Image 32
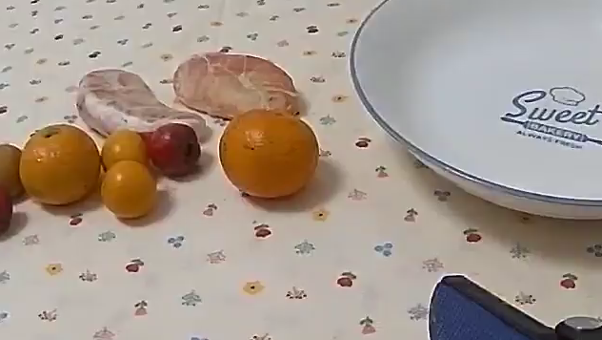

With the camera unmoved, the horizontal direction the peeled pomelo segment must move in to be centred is right.
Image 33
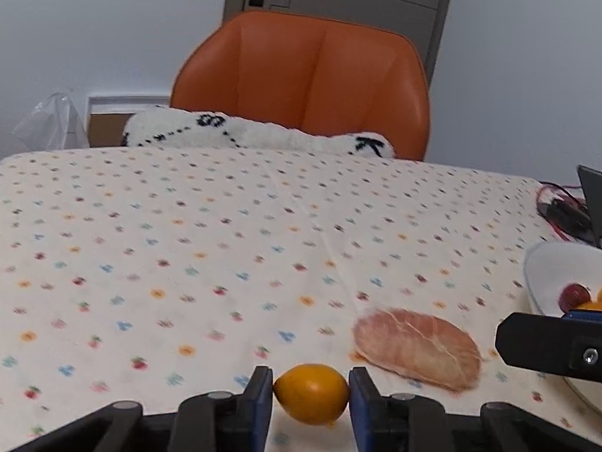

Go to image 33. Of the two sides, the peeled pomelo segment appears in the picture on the right.
